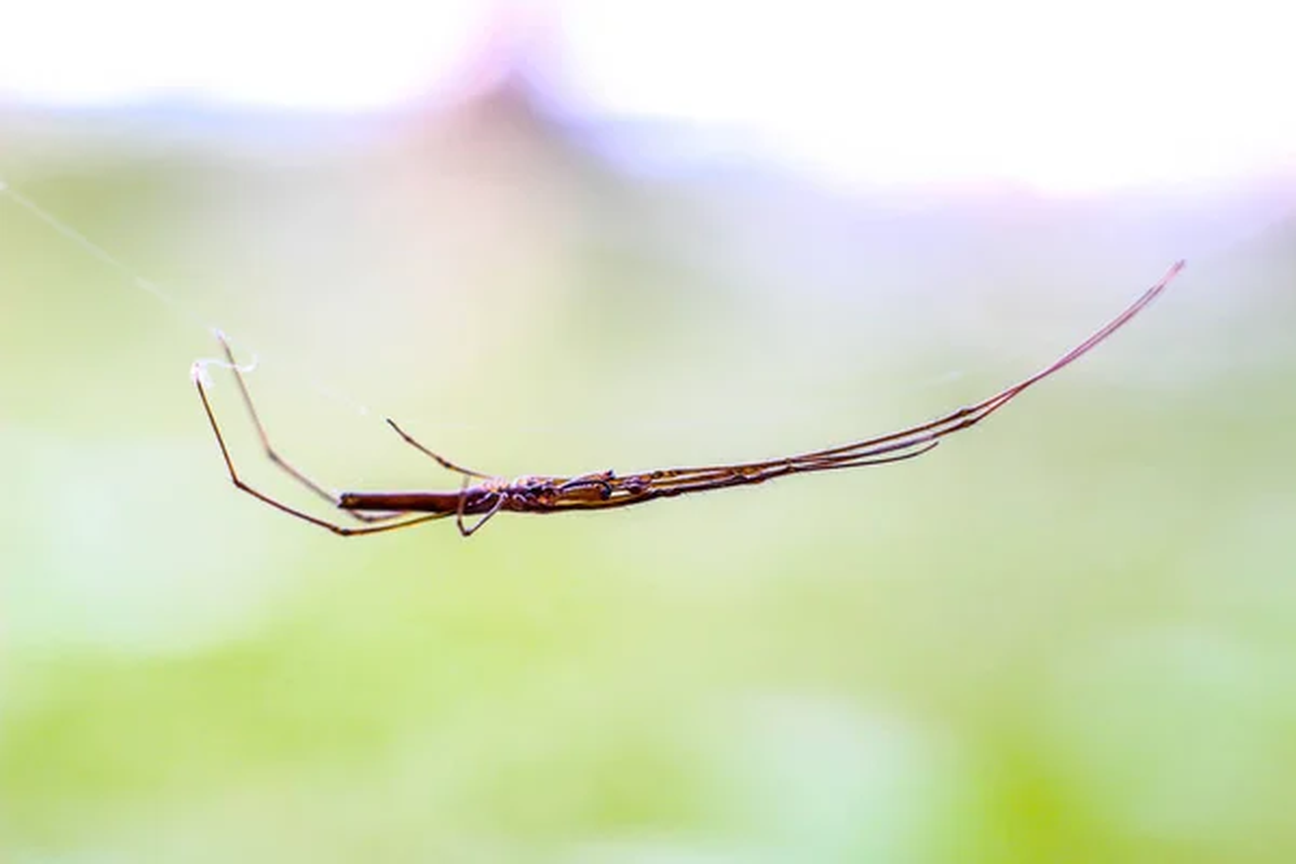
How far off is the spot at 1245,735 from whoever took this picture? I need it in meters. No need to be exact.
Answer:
Approx. 0.12 m
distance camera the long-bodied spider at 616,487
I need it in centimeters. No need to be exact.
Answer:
Approx. 8 cm
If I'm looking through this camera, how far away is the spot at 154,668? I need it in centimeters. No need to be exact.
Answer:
Approx. 12 cm
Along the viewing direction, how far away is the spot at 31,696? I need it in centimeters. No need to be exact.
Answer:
Approx. 12 cm
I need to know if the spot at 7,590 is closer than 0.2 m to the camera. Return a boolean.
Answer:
True
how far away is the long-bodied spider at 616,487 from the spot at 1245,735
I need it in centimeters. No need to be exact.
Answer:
Approx. 6 cm
